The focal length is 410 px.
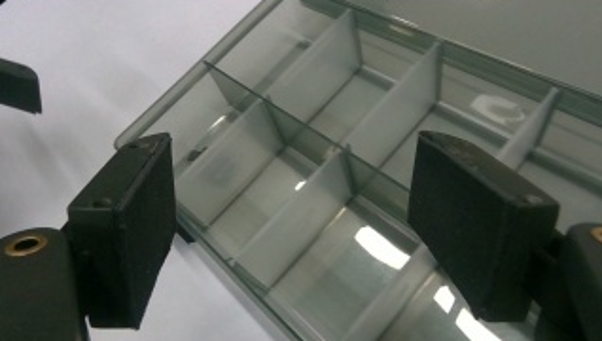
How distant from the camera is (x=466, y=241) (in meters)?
0.08

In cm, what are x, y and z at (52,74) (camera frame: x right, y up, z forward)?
(-20.5, 7.9, 32.0)

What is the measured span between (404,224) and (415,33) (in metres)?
0.09

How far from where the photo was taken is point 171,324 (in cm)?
19.0

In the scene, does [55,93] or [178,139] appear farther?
[55,93]

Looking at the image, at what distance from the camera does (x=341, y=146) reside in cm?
16.6

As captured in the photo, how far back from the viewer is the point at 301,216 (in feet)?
0.56

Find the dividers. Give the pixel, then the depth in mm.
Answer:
[300, 209], 167 mm

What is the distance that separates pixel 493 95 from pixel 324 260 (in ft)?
0.37

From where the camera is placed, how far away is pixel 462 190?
0.09 m

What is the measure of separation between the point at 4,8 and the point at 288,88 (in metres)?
0.39

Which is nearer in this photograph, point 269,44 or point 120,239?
point 120,239

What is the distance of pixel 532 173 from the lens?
0.18 m

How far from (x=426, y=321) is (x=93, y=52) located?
12.12 inches

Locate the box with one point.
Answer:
[356,124]

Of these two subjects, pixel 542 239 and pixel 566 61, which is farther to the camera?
pixel 566 61

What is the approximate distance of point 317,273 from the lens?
186 millimetres

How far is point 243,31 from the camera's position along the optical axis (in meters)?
0.22

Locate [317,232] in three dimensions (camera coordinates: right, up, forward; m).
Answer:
(0.007, -0.028, 0.192)
